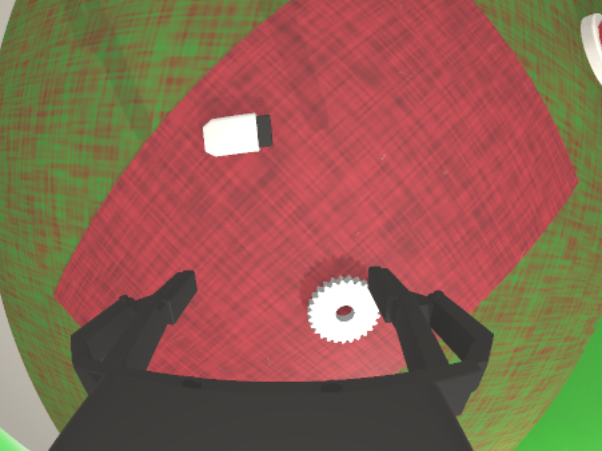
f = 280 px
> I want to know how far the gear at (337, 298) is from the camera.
Roughly 7.4 inches.
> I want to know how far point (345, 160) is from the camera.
Roughly 6.9 inches.
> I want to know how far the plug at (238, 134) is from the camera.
Roughly 6.4 inches.
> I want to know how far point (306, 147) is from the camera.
Roughly 6.8 inches.
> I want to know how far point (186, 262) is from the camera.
Roughly 7.5 inches.
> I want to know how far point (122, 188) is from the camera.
Roughly 7.0 inches.
